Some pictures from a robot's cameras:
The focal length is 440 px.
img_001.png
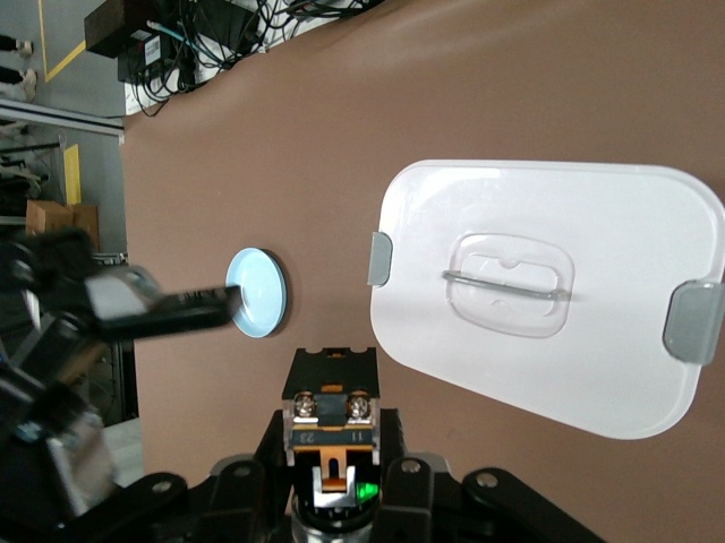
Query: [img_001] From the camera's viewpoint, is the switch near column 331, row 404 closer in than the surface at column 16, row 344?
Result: Yep
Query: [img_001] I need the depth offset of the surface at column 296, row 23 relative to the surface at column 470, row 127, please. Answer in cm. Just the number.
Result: 18.2
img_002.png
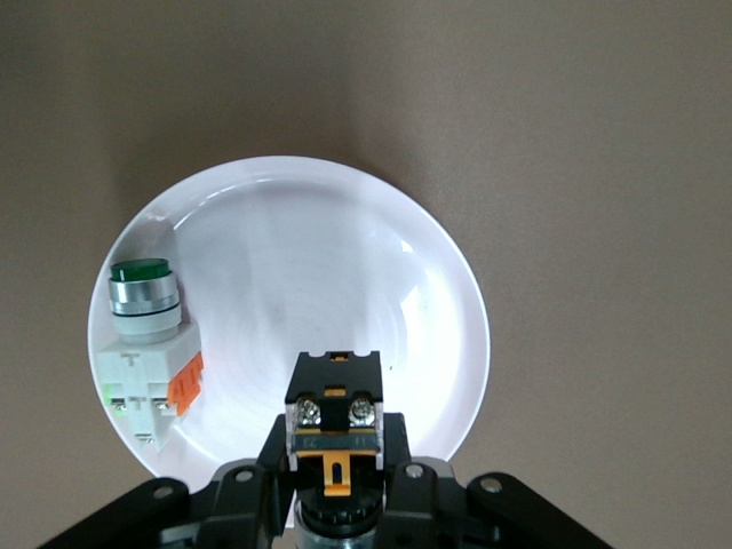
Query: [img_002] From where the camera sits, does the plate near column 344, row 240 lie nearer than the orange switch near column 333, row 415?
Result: Nope
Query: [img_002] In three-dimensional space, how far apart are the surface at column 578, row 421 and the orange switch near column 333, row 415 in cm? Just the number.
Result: 17.1
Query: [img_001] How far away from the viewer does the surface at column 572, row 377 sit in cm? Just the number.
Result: 39.6
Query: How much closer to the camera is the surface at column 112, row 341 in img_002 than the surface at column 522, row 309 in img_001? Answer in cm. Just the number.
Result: 22.7
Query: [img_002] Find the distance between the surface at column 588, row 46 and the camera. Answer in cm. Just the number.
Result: 19.0
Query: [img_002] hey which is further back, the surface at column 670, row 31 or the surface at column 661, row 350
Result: surface at column 661, row 350
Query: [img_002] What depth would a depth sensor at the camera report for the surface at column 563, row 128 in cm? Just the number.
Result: 19.8
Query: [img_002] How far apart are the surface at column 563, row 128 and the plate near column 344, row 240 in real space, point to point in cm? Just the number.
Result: 11.1
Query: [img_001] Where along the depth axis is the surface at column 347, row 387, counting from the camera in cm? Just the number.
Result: 12.5
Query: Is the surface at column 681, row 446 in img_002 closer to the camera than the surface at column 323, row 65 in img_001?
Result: Yep
